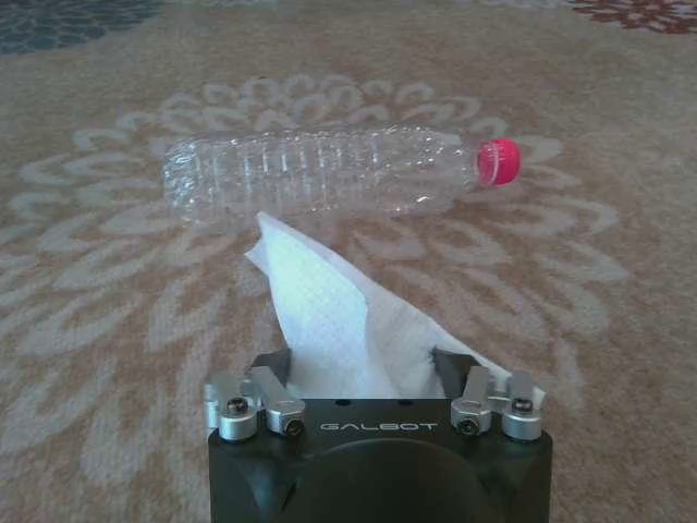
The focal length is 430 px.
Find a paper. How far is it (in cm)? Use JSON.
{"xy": [362, 342], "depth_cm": 20.9}
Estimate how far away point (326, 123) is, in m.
0.401
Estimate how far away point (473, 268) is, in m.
0.271
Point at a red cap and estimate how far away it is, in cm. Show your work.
Position in the image: (499, 155)
Opposite edges: (498, 138), (498, 184)
Apparent size = 184 - 138 = 46 px
True size ~ 3.1 cm
Distance from the camera = focal length * true size / apparent size = 430 * 3.1 / 46 = 29.0 cm
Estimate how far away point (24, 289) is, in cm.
25.6
